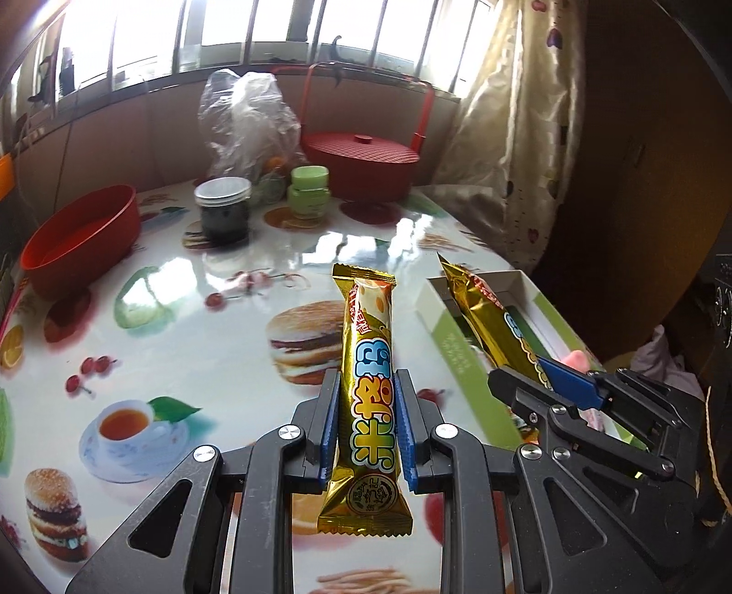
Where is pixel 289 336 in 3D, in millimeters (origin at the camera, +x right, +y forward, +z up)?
(-62, 231, -25)

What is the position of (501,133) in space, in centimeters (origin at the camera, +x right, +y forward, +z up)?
(37.9, 59.8, 48.0)

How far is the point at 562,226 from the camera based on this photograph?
74.0 cm

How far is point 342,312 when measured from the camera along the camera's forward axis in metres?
0.26

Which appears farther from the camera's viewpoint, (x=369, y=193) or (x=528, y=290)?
(x=369, y=193)

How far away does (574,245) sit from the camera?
2.435 ft

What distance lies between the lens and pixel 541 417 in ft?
0.32

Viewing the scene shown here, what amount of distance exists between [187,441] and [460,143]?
831 mm

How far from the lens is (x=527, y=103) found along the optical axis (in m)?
0.48

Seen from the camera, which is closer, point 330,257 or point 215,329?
point 215,329

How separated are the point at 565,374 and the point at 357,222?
32.3cm

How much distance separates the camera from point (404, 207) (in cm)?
44.6

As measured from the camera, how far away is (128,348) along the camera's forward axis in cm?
18.4

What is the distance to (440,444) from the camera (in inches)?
2.90

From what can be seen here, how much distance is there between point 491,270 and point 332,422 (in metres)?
0.34

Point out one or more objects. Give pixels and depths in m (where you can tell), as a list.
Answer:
- red bowl (82, 238)
- box (446, 338): 0.234 m
- plastic bag (247, 119): 0.303 m
- gold snack bar (368, 365): 0.112 m
- red lidded basket (361, 160): 0.384 m
- table (206, 343): 0.209 m

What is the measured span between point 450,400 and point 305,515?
0.14 metres

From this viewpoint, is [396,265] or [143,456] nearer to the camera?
[143,456]
